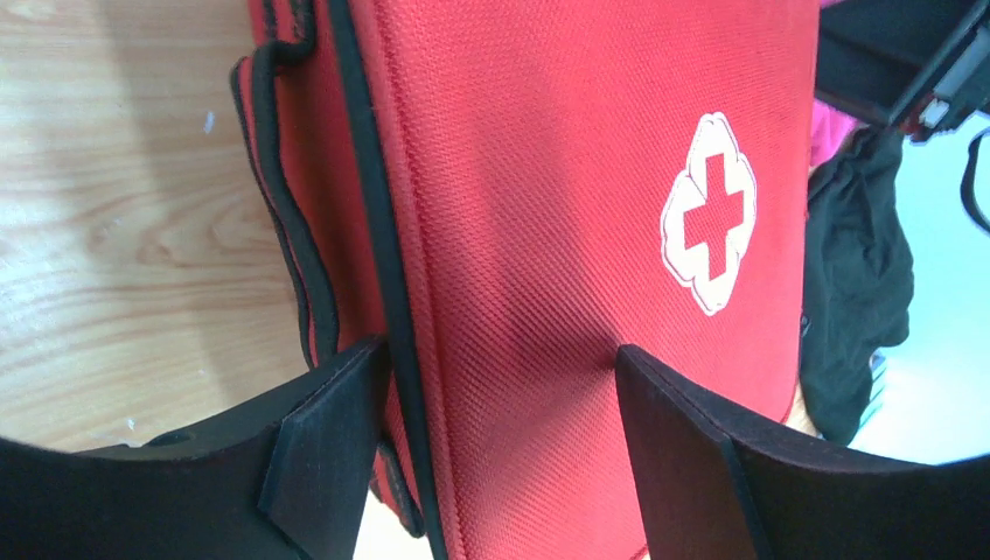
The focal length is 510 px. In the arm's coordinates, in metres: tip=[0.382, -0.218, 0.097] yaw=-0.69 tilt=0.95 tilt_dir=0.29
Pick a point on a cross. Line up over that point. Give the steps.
Cross: at (712, 218)
Spot straight below the gripper: (501, 347)
Offset right in the picture ~ 0.069 m
Offset up in the picture ~ 0.039 m
Picture right, in the arm's axes = (cos(yaw), sin(yaw)) = (cos(-0.69), sin(-0.69)) = (0.771, -0.637)
Picture up, in the arm's axes = (-sin(yaw), cos(yaw)) = (0.637, 0.771)
Move = offset right * picture right + offset up * picture up = 0.069 * (0.771, -0.637) + 0.039 * (0.637, 0.771) = (0.078, -0.014) m
New position = tip + move = (0.382, -0.218) + (0.078, -0.014) = (0.460, -0.232) m
Length of the move = sqrt(0.078**2 + (-0.014)**2) = 0.079 m
Lined up before moving (within 0.02 m)? 0.079 >= 0.02, so no
